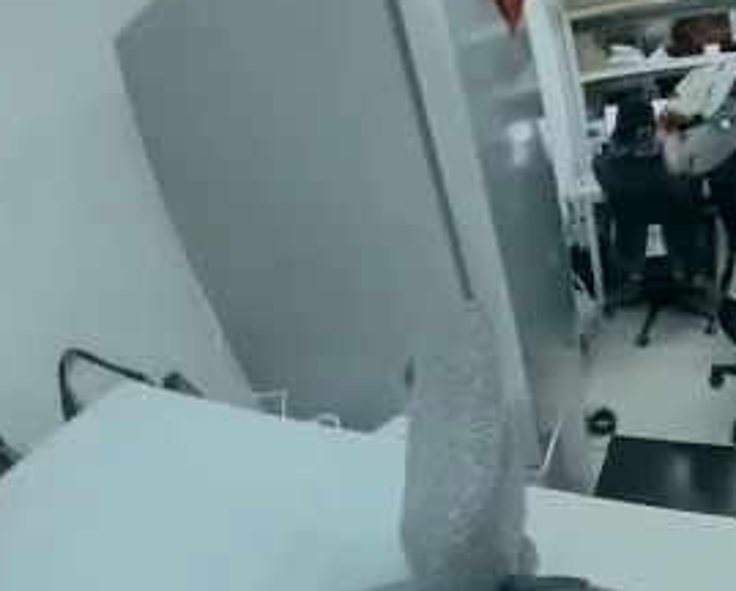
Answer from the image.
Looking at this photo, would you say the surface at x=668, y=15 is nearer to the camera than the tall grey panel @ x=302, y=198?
No.
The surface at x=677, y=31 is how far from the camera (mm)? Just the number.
2147
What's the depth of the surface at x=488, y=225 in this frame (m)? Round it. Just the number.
0.43
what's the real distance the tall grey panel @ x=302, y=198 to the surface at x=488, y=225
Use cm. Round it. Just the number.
25
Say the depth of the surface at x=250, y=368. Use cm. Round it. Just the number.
77
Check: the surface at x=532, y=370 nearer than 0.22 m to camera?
No.
